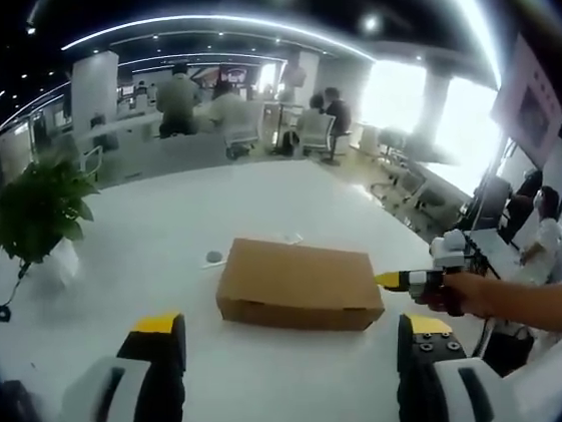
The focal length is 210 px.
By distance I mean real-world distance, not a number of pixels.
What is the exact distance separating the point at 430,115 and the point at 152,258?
16.012 feet

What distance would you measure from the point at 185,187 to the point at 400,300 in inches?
32.64

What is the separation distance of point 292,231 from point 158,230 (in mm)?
408

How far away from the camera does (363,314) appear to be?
32.8 centimetres

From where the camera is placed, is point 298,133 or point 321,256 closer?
point 321,256

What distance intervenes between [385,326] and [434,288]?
0.149m

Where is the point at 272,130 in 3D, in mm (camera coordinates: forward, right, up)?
(3864, -159, 1538)

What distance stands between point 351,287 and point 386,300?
16.6 centimetres

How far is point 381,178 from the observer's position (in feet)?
11.156

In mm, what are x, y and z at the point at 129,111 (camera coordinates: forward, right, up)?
(3486, -3408, 2301)

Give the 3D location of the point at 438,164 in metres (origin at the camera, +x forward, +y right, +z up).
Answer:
(2.158, 2.033, 0.643)

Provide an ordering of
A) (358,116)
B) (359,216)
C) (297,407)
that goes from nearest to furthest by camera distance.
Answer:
(297,407), (359,216), (358,116)

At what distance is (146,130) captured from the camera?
2245 mm

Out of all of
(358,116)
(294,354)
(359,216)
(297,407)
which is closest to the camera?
(297,407)

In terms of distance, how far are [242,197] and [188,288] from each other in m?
0.417

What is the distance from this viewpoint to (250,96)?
124.26 inches

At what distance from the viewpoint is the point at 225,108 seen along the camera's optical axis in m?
2.191

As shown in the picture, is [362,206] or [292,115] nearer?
[362,206]

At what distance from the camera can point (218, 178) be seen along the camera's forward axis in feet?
2.887

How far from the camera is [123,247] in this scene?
1.569ft

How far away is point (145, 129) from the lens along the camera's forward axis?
2234 millimetres

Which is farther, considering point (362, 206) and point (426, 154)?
point (426, 154)

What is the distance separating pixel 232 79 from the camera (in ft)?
9.253
